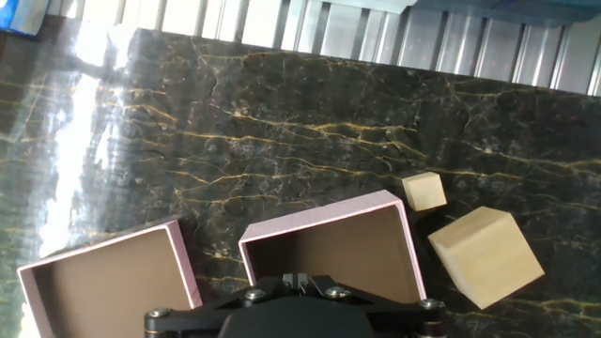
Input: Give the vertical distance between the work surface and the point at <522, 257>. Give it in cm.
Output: 9.0
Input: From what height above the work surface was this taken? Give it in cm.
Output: 43.2
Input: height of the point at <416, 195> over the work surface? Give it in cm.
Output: 2.9
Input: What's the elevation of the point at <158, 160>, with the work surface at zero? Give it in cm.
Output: 0.0
